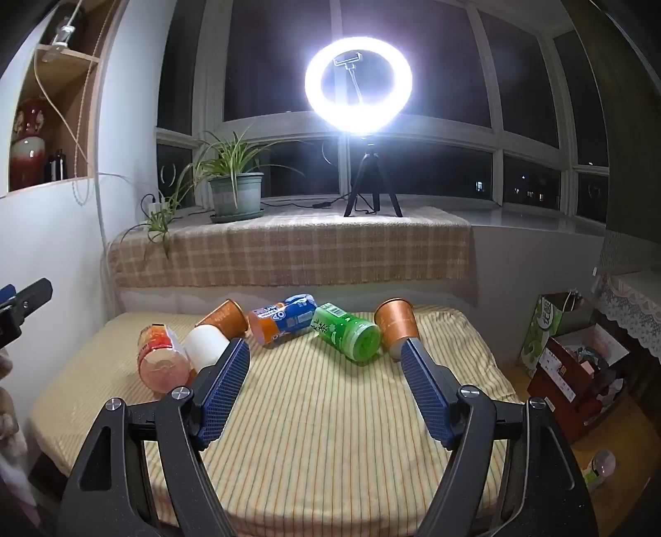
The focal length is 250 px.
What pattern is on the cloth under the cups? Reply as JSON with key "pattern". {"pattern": "striped"}
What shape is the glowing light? a ring
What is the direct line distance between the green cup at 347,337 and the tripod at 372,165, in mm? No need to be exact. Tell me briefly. That's roughly 387 mm.
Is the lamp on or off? switched on
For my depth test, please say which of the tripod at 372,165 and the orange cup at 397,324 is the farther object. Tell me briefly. I think the tripod.
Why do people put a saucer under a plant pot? to catch draining water
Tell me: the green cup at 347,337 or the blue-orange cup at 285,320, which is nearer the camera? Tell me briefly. That's the green cup.
